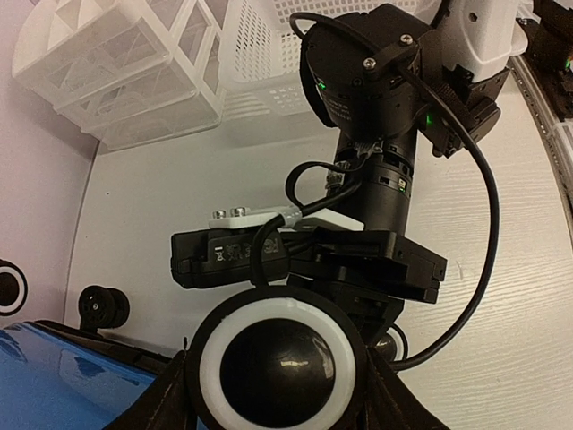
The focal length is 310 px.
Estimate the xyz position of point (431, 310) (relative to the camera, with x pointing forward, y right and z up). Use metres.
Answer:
(0.258, 0.148, -0.097)

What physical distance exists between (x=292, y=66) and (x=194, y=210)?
0.25 metres

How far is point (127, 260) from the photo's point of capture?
38.9 cm

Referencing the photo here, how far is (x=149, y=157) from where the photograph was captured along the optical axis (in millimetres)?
445

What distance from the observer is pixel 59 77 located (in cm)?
29.9

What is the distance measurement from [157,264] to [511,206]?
430 mm

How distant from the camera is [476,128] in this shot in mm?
164

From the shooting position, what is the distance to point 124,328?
1.156 ft

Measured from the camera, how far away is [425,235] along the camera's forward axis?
0.28 m

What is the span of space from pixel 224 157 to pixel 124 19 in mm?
217

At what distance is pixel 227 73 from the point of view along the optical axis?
31.1 centimetres

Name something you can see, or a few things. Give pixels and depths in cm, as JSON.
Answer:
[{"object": "wheel", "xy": [277, 357], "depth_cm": 8.0}]

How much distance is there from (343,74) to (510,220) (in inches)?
10.33

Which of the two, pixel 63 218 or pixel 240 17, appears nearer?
pixel 240 17

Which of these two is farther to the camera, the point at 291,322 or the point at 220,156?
the point at 220,156

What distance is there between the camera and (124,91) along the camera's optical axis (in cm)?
34.5

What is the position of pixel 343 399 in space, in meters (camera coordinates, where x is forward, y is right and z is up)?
(0.074, 0.019, -0.054)

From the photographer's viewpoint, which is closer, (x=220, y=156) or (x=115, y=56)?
(x=115, y=56)
